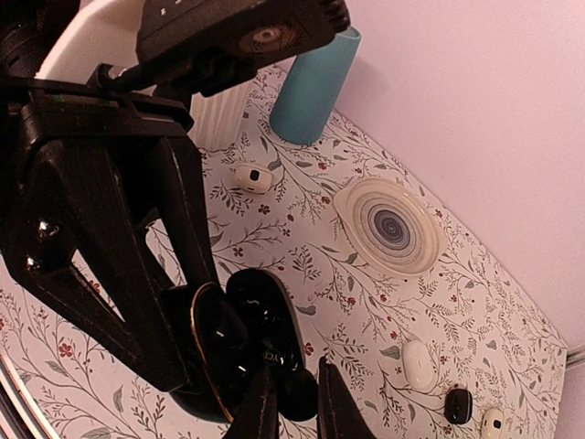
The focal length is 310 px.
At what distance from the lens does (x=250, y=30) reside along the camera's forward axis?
0.212 ft

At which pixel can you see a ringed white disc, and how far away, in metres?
(392, 226), 0.493 metres

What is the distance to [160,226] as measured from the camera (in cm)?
36.7

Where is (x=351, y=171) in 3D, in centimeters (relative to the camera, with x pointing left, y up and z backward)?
(-10.4, 8.2, -54.9)

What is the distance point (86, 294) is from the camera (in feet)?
0.293

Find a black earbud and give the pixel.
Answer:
[301, 392]

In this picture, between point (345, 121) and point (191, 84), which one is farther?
point (345, 121)

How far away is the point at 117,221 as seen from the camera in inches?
2.98

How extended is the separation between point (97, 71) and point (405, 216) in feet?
1.663

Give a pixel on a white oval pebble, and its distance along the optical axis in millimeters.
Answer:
(420, 365), 349 millimeters

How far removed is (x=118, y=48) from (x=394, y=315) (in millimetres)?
430

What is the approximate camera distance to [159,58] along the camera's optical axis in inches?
2.54

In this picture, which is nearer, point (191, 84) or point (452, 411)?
point (191, 84)

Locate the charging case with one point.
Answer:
[248, 320]

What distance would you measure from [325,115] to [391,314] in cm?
33.1

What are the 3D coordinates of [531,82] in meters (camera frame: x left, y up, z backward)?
(-0.389, 0.220, -0.374)

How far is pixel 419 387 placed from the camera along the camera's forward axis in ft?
1.131

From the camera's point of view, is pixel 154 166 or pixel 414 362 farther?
pixel 414 362

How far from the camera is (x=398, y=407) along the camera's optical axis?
330mm

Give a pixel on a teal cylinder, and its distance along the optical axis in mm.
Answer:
(315, 87), 443 mm

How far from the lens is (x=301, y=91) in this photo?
0.454 m

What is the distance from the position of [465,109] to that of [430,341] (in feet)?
1.303
